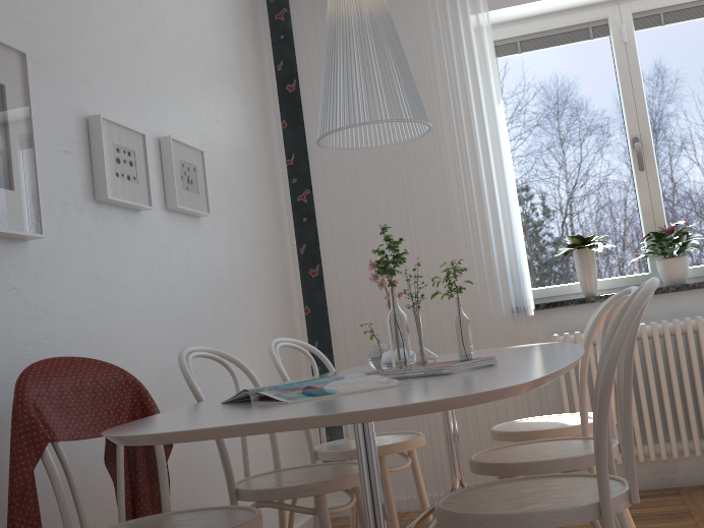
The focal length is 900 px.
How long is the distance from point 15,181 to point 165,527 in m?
0.98

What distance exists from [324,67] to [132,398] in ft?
3.16

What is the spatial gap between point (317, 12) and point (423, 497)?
264 cm

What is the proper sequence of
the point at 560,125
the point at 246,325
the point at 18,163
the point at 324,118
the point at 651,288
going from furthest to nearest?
the point at 560,125 → the point at 246,325 → the point at 18,163 → the point at 324,118 → the point at 651,288

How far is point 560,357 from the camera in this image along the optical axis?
81.2 inches

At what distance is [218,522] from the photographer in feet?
6.66

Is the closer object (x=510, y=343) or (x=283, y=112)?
(x=510, y=343)

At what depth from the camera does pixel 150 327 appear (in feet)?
10.1

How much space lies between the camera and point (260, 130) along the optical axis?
4553 millimetres

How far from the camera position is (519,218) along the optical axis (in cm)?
442

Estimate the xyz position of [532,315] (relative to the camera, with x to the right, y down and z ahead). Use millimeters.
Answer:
(875, 251, 4359)

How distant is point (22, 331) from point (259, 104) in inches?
96.7

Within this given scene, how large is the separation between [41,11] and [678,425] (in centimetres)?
319

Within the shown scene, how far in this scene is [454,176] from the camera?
177 inches

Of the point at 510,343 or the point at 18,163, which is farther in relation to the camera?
the point at 510,343

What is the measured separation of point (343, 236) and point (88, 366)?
2.47 metres

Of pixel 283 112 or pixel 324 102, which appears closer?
pixel 324 102

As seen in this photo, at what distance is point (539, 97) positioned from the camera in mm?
4743

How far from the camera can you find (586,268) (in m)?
4.38

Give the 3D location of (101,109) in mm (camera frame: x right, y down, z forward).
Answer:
(-822, -508, 2963)

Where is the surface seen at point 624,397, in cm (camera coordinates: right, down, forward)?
(52, 26, 173)

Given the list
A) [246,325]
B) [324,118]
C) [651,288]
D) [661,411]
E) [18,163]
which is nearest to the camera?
[651,288]

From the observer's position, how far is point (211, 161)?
384 centimetres
